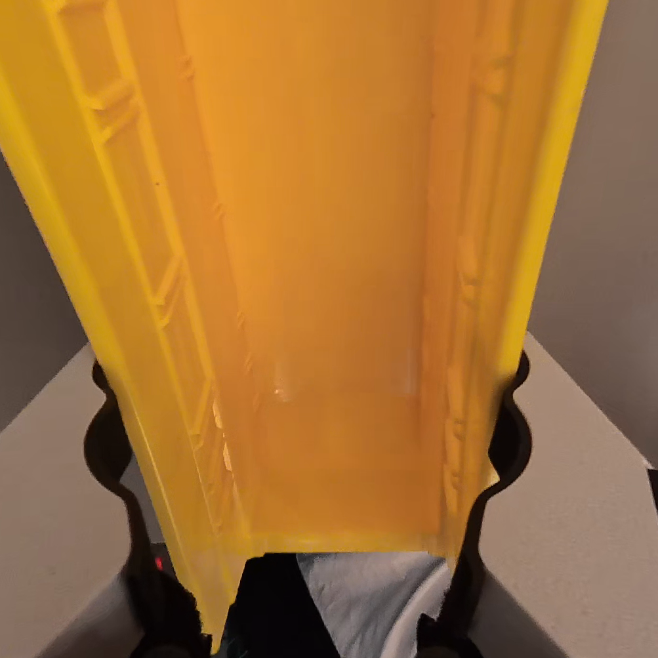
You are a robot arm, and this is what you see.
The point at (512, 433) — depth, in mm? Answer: Around 99mm.
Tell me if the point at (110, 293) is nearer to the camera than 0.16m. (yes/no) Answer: Yes
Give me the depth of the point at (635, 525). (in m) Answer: Estimated at 0.075m.
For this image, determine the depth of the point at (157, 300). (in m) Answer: Close to 0.142m.
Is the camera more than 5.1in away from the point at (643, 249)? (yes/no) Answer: Yes
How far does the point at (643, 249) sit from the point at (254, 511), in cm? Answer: That's roughly 25.6cm.
